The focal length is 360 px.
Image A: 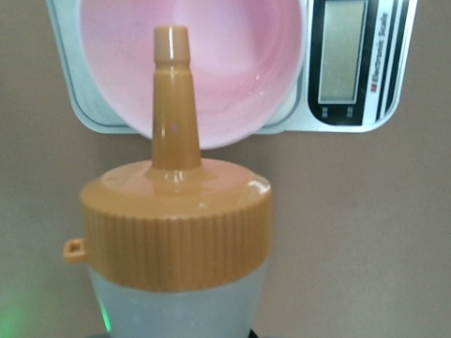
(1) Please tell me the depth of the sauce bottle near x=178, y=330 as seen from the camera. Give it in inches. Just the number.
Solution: 3.5
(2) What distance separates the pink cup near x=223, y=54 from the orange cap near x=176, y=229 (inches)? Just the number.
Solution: 5.6
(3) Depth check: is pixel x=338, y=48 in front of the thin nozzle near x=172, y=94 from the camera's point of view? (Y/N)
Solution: N
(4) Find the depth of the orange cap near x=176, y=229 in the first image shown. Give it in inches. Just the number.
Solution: 3.0
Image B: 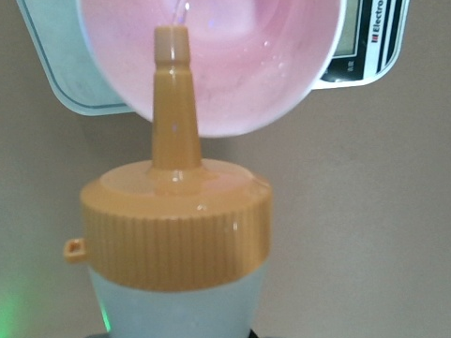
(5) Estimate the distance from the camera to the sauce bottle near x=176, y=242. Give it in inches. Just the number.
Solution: 3.1
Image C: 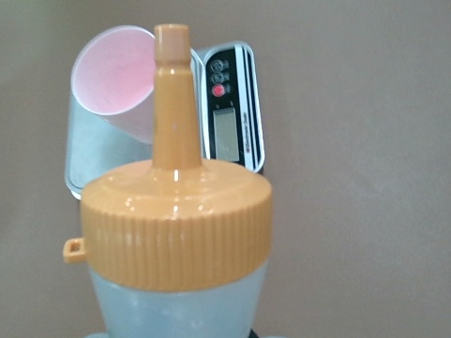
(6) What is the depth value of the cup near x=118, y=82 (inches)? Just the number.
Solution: 11.0
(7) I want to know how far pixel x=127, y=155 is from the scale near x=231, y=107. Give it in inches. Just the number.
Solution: 4.4
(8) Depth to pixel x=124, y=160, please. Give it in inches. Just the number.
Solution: 13.9
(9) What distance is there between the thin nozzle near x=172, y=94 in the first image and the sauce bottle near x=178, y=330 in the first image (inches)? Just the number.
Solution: 2.3
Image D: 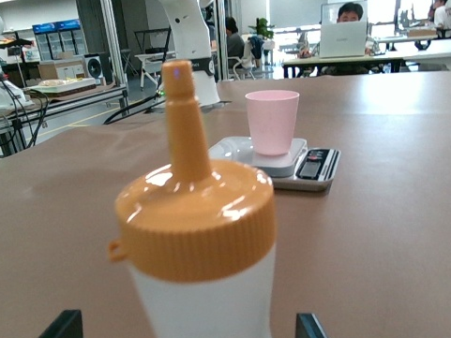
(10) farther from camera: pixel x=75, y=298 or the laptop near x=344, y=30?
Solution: laptop near x=344, y=30
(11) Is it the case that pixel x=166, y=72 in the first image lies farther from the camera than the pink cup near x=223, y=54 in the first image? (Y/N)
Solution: N
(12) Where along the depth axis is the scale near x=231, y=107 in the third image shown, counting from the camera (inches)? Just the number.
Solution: 14.2
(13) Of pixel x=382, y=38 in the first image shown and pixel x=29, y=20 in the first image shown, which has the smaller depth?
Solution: pixel x=382, y=38 in the first image shown
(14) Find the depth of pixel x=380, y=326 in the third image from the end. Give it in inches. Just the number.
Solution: 15.3
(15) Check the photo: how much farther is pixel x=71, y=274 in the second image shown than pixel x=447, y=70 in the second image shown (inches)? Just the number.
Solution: 5.1
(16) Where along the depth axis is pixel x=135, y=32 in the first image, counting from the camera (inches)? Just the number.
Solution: 5.7
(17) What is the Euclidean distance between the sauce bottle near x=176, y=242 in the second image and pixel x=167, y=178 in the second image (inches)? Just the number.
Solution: 0.8
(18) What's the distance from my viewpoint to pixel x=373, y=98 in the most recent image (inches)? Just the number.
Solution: 43.0
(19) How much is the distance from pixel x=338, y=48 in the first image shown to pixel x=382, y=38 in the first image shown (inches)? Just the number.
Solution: 0.9
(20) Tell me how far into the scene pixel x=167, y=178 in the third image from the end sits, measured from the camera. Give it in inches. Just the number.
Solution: 3.8
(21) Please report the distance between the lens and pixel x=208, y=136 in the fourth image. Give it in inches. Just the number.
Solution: 31.8
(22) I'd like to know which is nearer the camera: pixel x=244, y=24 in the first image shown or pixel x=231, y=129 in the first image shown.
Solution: pixel x=231, y=129 in the first image shown
